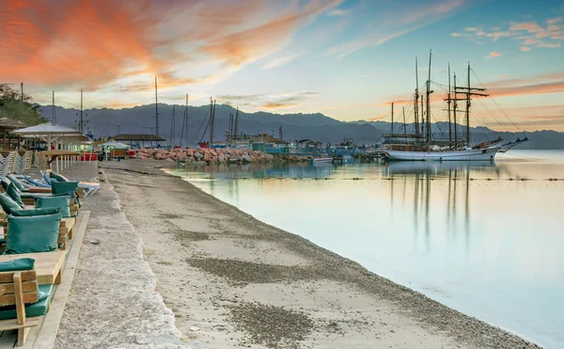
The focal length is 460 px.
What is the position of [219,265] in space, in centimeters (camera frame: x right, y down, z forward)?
(-127, 185, 940)

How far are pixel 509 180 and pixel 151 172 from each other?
3962cm

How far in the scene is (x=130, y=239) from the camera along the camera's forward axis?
9.16 m

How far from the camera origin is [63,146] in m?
44.4

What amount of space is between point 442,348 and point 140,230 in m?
8.14

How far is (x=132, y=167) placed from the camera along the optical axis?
44875mm

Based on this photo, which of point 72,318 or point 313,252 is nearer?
point 72,318

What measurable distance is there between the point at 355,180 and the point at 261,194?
64.1 feet

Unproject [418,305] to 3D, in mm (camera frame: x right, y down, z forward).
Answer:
(2495, 2384, 8438)

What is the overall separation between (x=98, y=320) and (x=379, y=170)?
68804 millimetres

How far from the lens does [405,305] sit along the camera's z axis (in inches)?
325

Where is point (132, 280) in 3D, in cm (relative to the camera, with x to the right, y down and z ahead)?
(-210, 149, 648)

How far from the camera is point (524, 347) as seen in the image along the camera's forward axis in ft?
22.7

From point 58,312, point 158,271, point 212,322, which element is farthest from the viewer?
point 158,271

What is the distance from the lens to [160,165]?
64.6 metres

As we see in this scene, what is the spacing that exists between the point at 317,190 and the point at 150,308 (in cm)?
3231

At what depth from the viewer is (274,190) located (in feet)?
120

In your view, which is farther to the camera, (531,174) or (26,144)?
(531,174)

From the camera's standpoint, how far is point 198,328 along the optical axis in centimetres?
552

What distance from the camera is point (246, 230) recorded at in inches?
611

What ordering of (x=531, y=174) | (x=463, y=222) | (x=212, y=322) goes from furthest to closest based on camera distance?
(x=531, y=174), (x=463, y=222), (x=212, y=322)

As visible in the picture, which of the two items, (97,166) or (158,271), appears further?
(97,166)

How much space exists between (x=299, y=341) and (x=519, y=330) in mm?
5035
